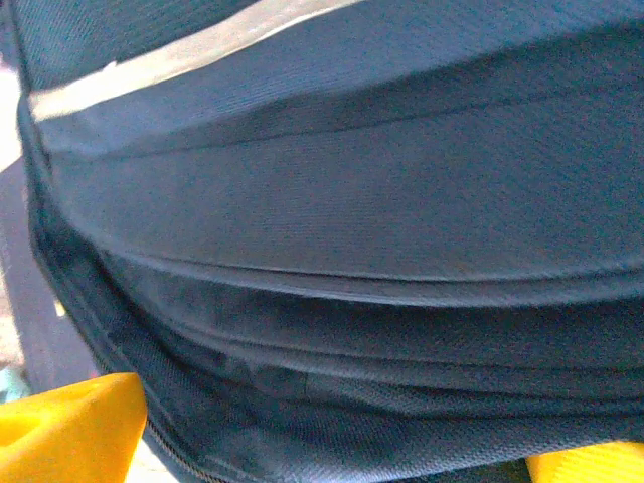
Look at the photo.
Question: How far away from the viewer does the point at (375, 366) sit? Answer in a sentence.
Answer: I'd say 8.8 cm.

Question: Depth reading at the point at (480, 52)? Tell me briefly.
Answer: 7.9 cm.

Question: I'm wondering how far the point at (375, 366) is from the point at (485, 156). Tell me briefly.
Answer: 5.1 cm

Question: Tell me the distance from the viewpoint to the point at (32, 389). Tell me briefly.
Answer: Around 30.2 cm.

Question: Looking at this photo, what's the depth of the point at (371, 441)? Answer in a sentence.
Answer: The point at (371, 441) sits about 8.7 cm away.

